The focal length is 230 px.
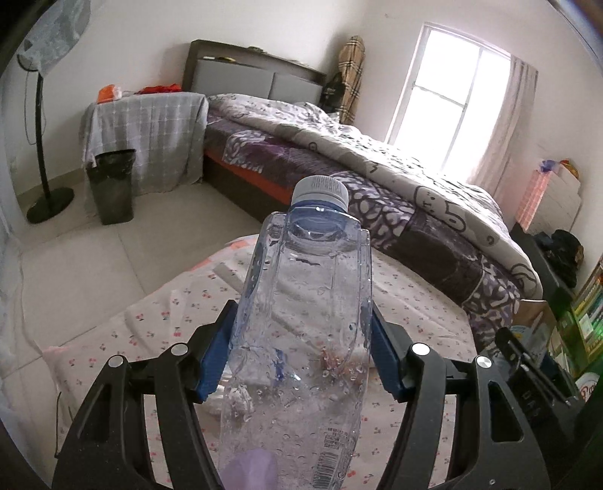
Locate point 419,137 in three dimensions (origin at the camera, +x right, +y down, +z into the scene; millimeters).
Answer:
(1339, -1248, 2193)

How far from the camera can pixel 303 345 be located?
87 millimetres

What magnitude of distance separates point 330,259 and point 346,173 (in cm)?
74.1

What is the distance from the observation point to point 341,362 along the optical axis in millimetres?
85

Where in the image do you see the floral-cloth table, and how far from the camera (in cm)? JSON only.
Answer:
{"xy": [159, 323], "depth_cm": 28.9}

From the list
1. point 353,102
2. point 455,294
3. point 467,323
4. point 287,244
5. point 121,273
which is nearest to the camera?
point 287,244

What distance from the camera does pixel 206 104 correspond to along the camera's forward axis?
101.5 cm

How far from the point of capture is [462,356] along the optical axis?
36.0 cm

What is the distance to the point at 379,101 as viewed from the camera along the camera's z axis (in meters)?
2.227

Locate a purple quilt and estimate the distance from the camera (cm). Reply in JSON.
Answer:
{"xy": [433, 248], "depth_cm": 55.8}

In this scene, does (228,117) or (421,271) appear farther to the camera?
(228,117)

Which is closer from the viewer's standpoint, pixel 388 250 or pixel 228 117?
pixel 388 250

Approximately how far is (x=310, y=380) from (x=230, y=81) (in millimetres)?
1811

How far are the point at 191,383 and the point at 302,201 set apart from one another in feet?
0.394

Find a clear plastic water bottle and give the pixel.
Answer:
(301, 323)

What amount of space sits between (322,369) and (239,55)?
1.931 m

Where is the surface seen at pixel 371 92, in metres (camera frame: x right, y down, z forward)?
(0.832, -1.831, 2.227)

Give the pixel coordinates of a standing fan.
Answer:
(40, 144)

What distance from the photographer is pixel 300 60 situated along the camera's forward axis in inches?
67.03

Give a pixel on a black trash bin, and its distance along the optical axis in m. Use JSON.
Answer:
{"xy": [111, 186], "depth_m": 0.680}

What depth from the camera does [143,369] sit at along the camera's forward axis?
0.203 feet

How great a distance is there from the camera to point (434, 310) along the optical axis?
1.489ft
